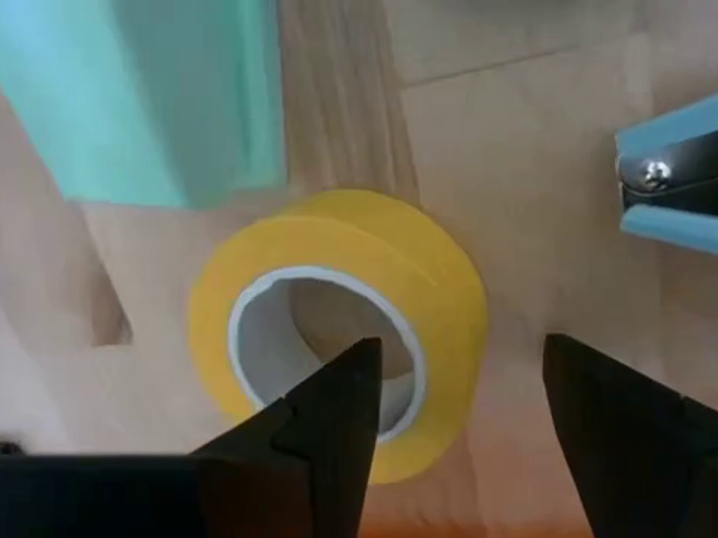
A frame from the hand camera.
If the mint stapler is the target, which direction of camera turn would worsen the aim, right or left?
(1) left
(2) right
Answer: (2)
Relative to the gripper in the camera image, which side does the mint stapler occupy, right or left?
(1) right
(2) left
Answer: (2)
